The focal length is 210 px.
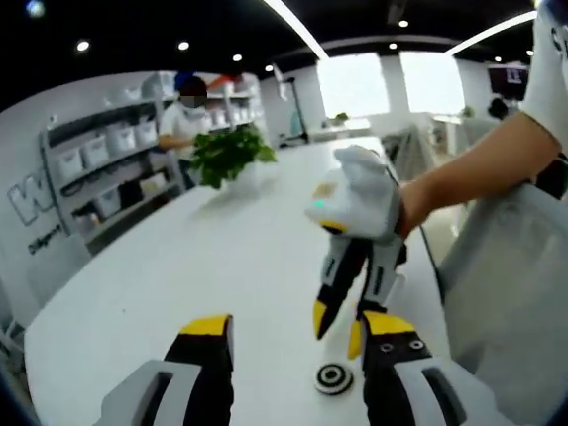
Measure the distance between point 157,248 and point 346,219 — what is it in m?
0.658

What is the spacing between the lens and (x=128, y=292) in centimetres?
40.0

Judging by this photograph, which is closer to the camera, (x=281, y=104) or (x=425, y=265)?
(x=425, y=265)

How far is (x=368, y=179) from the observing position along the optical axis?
0.148 metres

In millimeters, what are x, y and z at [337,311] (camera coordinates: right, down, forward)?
(62, 115, 220)

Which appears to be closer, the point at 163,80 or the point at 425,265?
the point at 425,265

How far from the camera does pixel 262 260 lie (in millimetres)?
427

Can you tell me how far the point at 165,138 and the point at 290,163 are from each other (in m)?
0.923

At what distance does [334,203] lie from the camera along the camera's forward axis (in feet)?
0.534

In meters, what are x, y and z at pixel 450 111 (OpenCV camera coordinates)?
(3.986, -2.499, 3.437)

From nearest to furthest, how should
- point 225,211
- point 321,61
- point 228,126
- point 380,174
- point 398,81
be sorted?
point 380,174 → point 225,211 → point 228,126 → point 398,81 → point 321,61

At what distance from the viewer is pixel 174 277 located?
0.428 meters

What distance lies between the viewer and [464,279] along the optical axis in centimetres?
20.8

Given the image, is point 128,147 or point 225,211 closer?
point 225,211

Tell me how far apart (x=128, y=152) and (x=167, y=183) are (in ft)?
2.392

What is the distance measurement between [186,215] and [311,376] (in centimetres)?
80.1

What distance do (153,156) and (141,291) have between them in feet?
8.602

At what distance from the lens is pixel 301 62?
437.1cm

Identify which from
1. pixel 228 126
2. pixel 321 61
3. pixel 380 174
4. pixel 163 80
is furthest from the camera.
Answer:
pixel 321 61

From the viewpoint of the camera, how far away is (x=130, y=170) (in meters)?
2.081

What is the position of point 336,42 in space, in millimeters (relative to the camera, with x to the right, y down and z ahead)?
(1114, -3787, 3394)

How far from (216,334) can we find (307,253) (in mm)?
337

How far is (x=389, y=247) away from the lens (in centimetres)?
17.5
